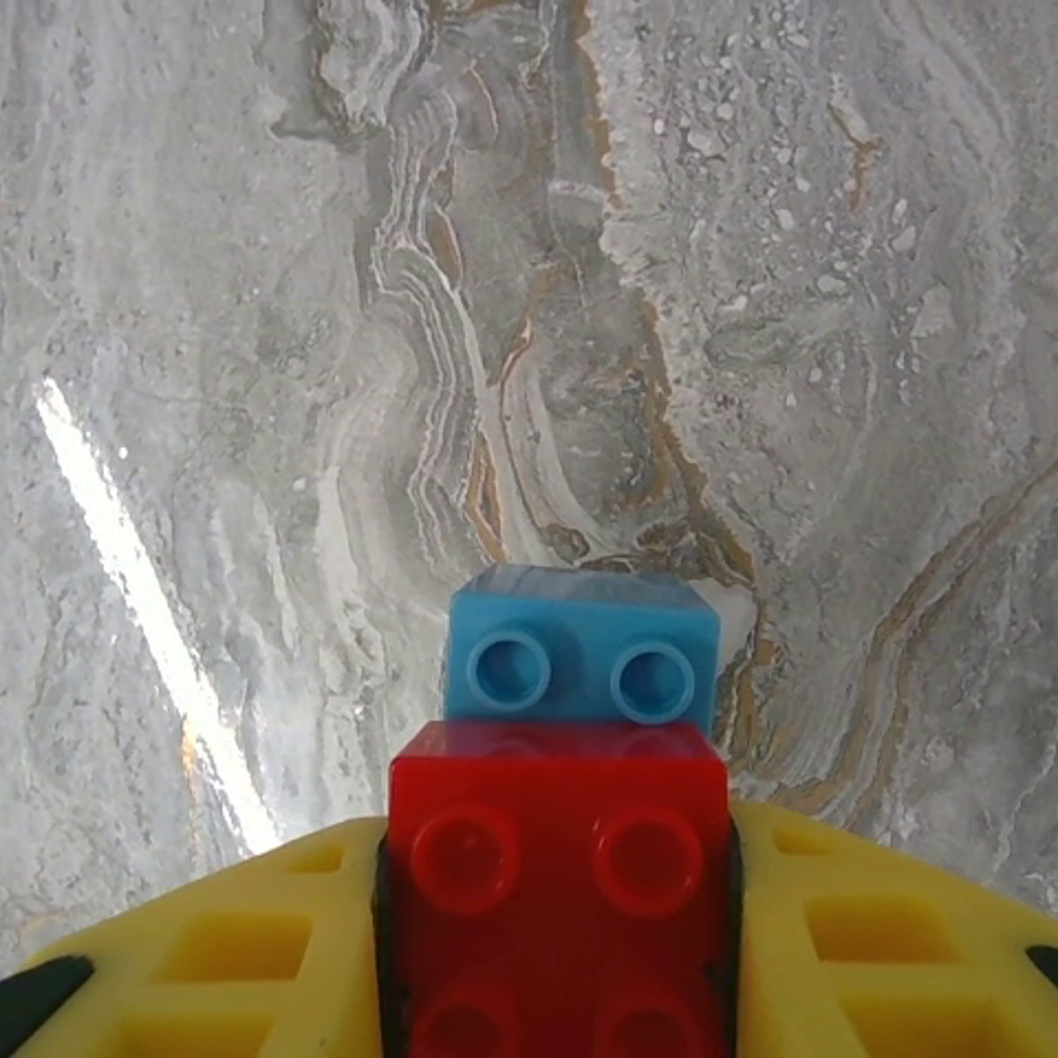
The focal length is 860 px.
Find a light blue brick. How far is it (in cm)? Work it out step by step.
Location: (580, 646)
Edges: (446, 639), (719, 658)
Apparent size = √((719 - 446)² + (658 - 639)²) = 274 px
Real size ≈ 2.9 cm
Depth = focal length · real size / apparent size = 860 · 2.9 / 274 = 9.1 cm
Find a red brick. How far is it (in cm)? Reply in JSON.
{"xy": [558, 858], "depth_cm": 7.8}
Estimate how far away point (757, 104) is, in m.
0.171
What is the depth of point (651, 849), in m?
0.077
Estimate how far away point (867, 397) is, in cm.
17.2
